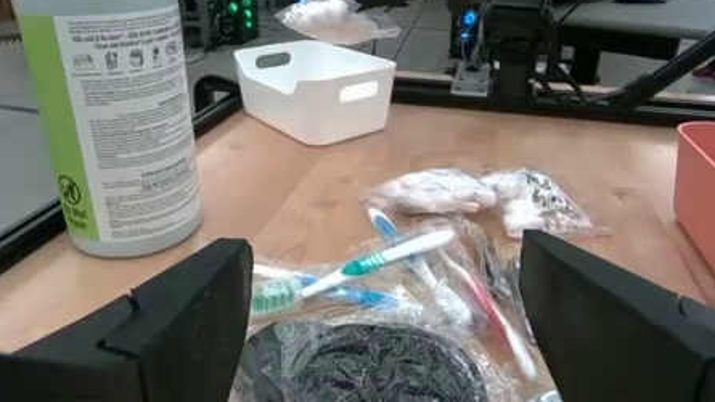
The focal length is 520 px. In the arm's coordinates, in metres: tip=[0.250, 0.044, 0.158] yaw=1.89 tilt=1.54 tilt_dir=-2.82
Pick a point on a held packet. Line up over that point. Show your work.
Held packet: at (330, 15)
Where the gripper would land: below the image
Offset right in the image ≈ -0.020 m
Offset up in the image ≈ 0.444 m
Image right, in the arm's axes = (cos(yaw), sin(yaw)) = (cos(1.89), sin(1.89)) = (-0.314, 0.949)
Image up, in the arm's axes = (-sin(yaw), cos(yaw)) = (-0.949, -0.314)
Move = offset right × image right + offset up × image up = -0.020 × (-0.314, 0.949) + 0.444 × (-0.949, -0.314) = (-0.415, -0.158) m
Target = tip + move = (0.250, 0.044) + (-0.415, -0.158) = (-0.165, -0.114) m
Distance to move = √((-0.415)² + (-0.158)²) = 0.444 m
Lined up to begin with (within 0.02 m)? 0.444 ≥ 0.02, so no
